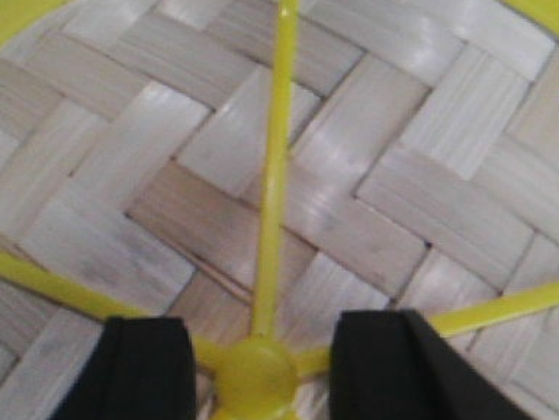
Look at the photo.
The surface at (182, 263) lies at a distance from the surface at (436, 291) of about 1.9 in.
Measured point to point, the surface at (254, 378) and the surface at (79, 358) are 1.4 in apart.
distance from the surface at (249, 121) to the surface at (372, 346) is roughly 2.3 in
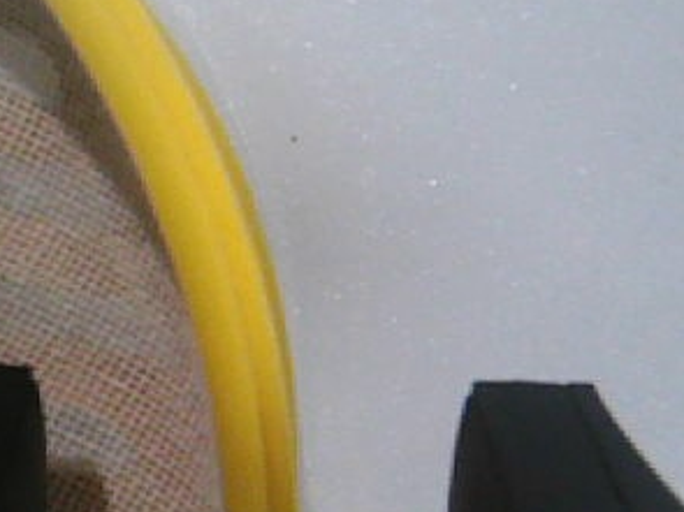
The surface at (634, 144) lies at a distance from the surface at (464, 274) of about 1.3 in.
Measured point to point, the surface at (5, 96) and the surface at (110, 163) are 0.7 in apart.
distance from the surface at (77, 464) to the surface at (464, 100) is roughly 3.1 in
